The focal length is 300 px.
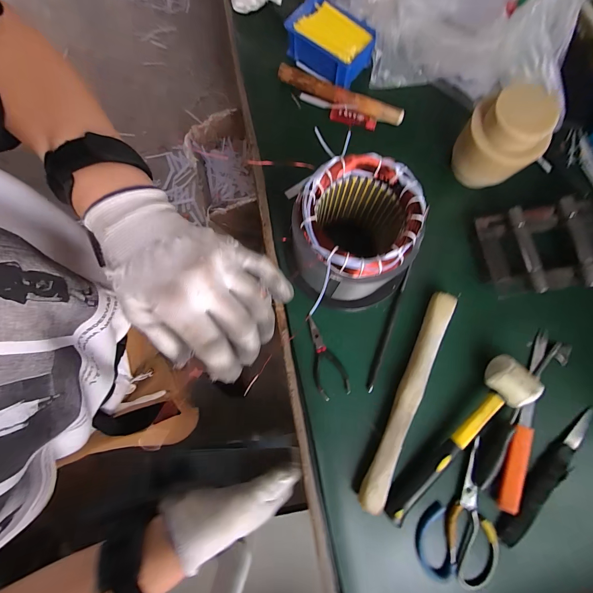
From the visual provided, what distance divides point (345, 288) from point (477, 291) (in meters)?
0.224

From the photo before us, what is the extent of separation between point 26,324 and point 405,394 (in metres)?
0.433

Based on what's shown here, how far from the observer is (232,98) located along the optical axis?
148.0 cm

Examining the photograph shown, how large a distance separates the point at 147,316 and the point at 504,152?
0.521 meters

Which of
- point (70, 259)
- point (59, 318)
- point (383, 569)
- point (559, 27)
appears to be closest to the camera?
point (59, 318)

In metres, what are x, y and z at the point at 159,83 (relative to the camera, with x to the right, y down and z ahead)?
(-0.716, -1.112, 1.554)

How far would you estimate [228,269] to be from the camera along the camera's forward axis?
203 mm

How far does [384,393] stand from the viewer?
1.513 feet

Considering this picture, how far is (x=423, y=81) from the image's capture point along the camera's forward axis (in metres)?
0.566

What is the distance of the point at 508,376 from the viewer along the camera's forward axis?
0.426 metres

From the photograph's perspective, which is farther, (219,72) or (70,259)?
(219,72)

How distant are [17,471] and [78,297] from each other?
0.351 ft

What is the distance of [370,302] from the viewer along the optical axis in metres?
0.468

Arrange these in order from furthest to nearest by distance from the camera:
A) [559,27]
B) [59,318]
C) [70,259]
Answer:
[559,27]
[70,259]
[59,318]

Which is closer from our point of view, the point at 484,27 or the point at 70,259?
the point at 70,259

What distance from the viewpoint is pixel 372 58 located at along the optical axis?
0.550m

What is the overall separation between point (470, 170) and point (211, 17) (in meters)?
1.803

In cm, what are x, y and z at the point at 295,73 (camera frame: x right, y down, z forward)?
(-0.1, -40.8, 54.5)

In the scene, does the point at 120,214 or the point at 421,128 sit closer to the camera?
the point at 120,214

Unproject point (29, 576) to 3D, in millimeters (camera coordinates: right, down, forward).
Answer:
(-225, 236, 251)

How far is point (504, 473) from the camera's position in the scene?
44.0cm

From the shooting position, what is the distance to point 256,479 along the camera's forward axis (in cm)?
29.4

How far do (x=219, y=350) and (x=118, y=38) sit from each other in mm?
2206
